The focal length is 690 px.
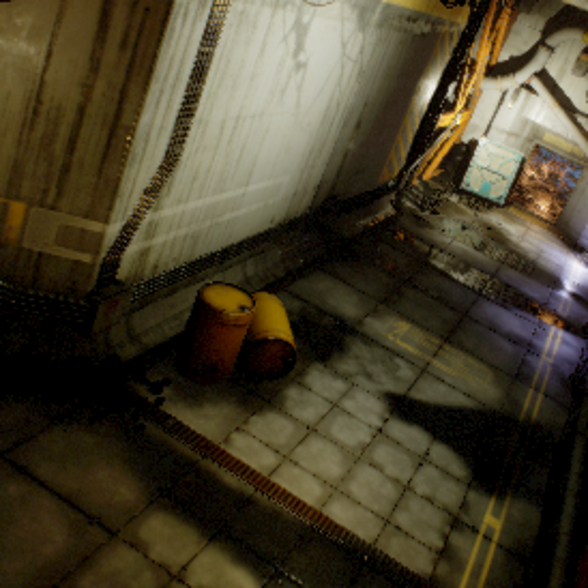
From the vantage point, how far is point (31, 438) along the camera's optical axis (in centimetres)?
831

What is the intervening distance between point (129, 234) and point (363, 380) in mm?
4461

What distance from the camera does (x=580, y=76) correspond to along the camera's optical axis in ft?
68.5

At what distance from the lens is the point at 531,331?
15079mm

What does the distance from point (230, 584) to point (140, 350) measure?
3730mm

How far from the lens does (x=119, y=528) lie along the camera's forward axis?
7646mm

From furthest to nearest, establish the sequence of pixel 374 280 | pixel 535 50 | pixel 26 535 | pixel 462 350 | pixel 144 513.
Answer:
pixel 535 50
pixel 374 280
pixel 462 350
pixel 144 513
pixel 26 535

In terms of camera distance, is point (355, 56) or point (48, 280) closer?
point (48, 280)

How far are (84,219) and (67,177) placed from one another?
1.80 ft

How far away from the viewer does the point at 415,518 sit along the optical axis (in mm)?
8995

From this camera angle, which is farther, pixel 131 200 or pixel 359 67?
pixel 359 67

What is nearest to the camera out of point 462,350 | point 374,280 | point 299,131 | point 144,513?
point 144,513

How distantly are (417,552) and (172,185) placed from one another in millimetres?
5476

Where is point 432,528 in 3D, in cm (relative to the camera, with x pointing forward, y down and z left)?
(892, 293, -181)

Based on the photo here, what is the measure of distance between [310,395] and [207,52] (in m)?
5.09

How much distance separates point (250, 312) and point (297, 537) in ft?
9.56

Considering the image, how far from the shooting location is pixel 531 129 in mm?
22524

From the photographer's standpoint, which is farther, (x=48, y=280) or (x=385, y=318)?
(x=385, y=318)

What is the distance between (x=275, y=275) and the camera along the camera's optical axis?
13.3 meters

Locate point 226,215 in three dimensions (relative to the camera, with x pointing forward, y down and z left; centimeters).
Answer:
(1096, -127, 98)

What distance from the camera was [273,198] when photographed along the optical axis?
1216 cm

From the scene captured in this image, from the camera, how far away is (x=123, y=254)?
903 cm

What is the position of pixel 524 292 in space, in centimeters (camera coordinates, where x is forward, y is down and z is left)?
(1699, -5, -594)
